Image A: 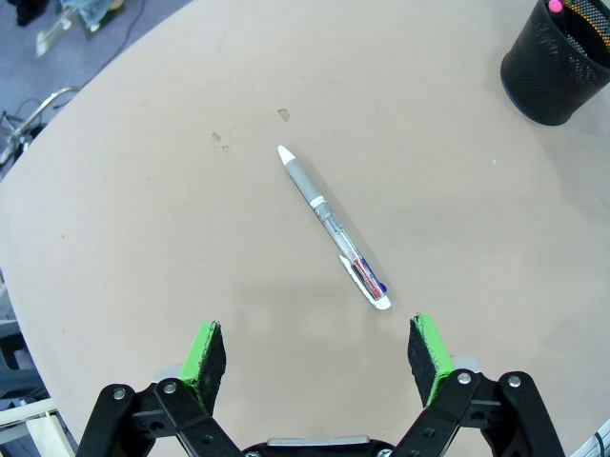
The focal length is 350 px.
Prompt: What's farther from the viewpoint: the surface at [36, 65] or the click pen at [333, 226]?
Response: surface at [36, 65]

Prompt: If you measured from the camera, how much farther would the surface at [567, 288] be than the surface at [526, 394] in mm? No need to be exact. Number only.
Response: 132

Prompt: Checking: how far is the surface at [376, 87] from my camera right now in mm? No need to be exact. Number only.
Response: 254

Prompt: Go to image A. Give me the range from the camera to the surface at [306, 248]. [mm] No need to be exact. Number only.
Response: 248

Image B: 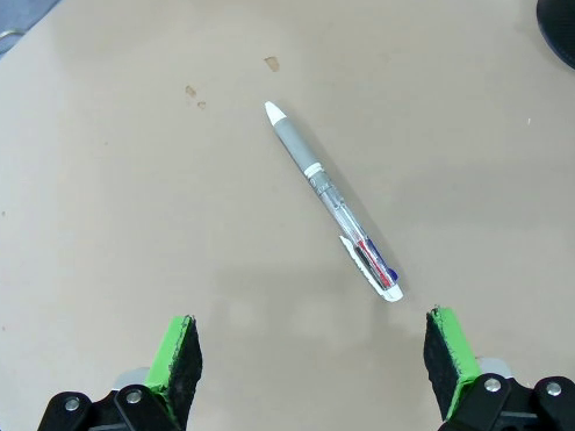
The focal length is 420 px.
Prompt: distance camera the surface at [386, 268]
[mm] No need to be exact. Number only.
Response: 231

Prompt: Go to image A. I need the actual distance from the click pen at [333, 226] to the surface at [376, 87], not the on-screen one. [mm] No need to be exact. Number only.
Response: 119

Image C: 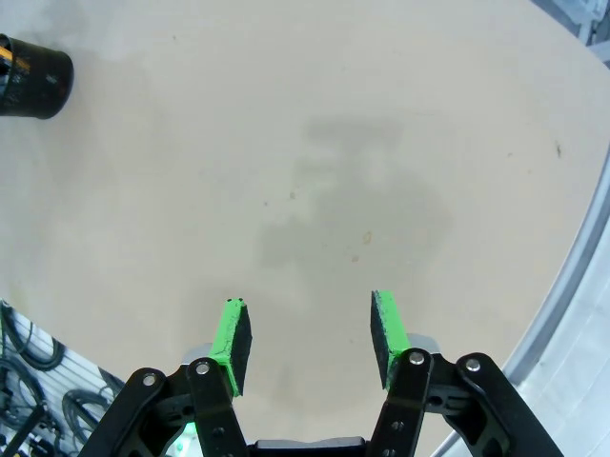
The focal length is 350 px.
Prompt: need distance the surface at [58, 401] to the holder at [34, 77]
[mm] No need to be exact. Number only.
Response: 659

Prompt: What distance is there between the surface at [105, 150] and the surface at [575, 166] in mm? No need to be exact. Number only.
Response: 494

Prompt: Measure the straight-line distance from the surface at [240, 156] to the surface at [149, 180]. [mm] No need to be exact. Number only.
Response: 94

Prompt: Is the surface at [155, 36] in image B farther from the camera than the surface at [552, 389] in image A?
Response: yep

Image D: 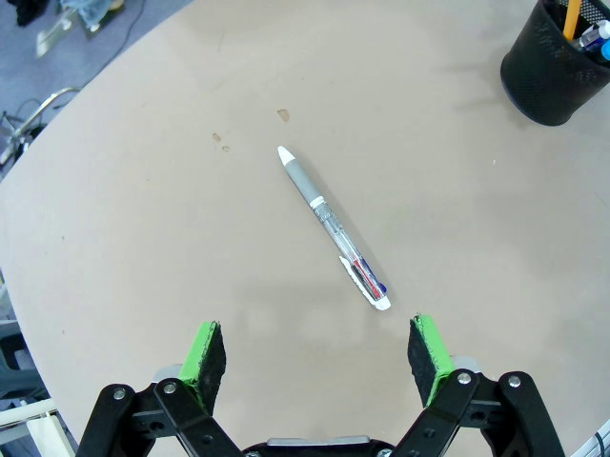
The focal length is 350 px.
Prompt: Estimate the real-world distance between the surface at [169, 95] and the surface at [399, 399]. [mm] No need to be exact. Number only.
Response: 317

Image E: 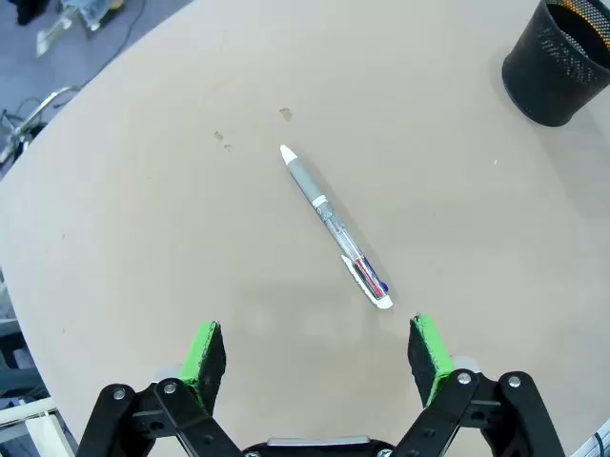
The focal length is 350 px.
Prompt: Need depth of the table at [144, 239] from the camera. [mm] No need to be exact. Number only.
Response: 267

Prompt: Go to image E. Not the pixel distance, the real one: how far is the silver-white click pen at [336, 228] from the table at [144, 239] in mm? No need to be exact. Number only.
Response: 158

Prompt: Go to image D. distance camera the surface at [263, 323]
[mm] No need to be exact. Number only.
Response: 246

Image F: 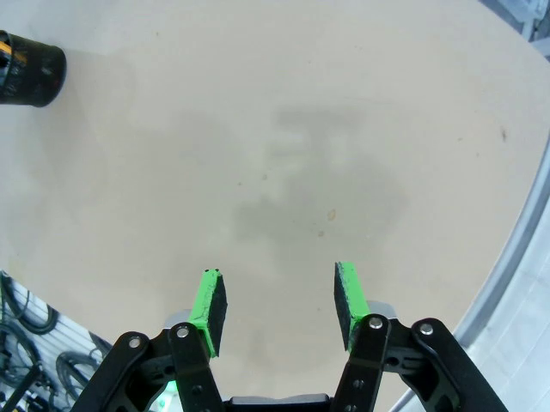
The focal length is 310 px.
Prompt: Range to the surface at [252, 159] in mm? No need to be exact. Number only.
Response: 303

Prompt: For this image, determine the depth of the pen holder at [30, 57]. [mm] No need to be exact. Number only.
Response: 222

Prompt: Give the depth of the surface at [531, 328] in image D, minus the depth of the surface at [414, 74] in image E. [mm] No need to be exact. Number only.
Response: -35

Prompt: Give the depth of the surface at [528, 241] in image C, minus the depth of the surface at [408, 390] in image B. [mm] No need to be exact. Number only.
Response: 82

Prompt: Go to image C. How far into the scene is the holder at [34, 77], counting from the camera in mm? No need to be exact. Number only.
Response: 228

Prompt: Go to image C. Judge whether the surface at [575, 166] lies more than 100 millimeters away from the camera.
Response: yep

